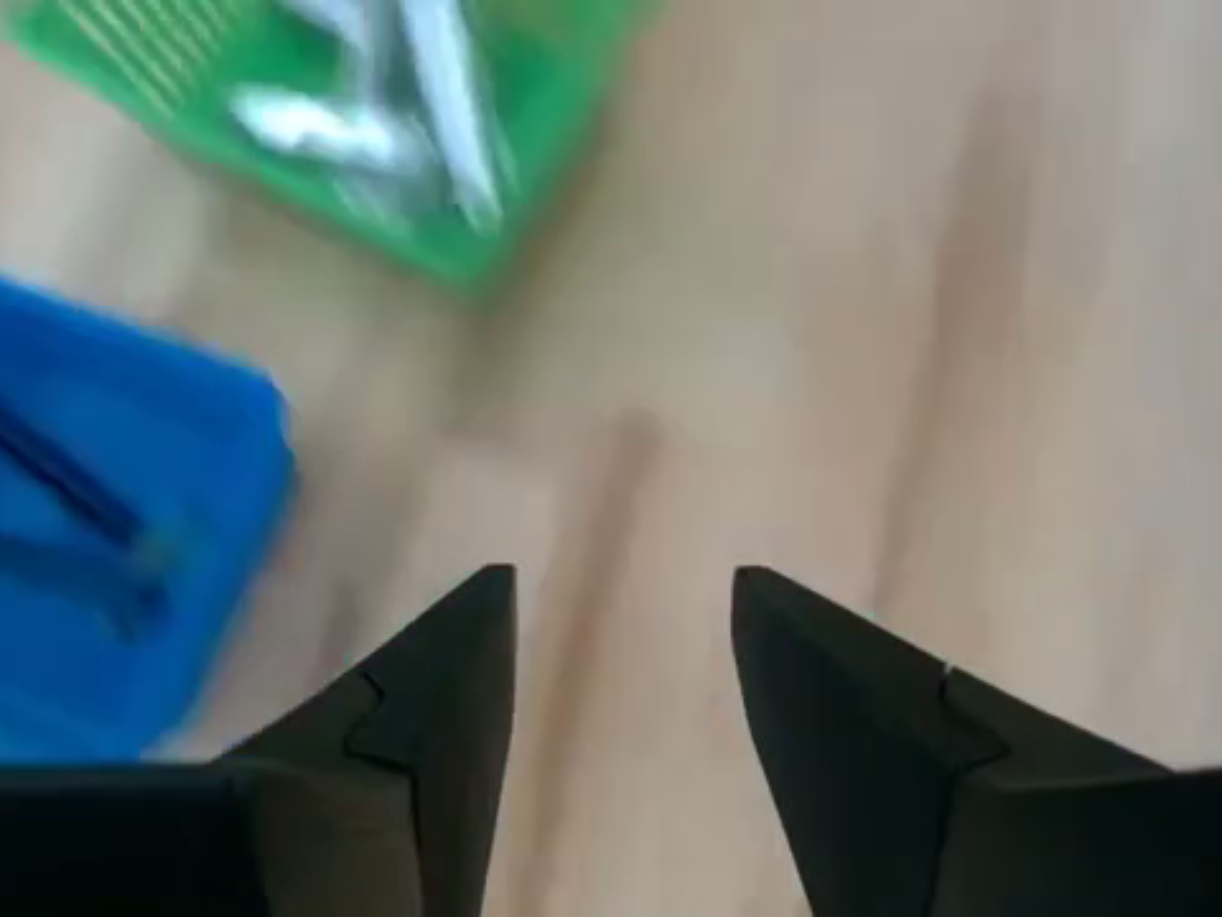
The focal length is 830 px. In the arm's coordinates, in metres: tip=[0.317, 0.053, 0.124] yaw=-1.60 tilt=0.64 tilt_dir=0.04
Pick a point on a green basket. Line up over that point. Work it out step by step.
Green basket: at (159, 52)
Going straight down, the gripper lands at: (618, 665)
Offset right in the picture ≈ -0.138 m
Offset up in the picture ≈ 0.185 m
Picture right, in the arm's axes = (cos(yaw), sin(yaw)) = (cos(-1.60), sin(-1.60)) = (-0.029, -1.000)
Picture up, in the arm's axes = (-sin(yaw), cos(yaw)) = (1.000, -0.029)
Move = offset right × picture right + offset up × picture up = -0.138 × (-0.029, -1.000) + 0.185 × (1.000, -0.029) = (0.189, 0.133) m
Target = tip + move = (0.317, 0.053) + (0.189, 0.133) = (0.506, 0.186) m
Distance to move = √(0.189² + 0.133²) = 0.231 m
Lined up already (within 0.02 m)? 0.231 ≥ 0.02, so no
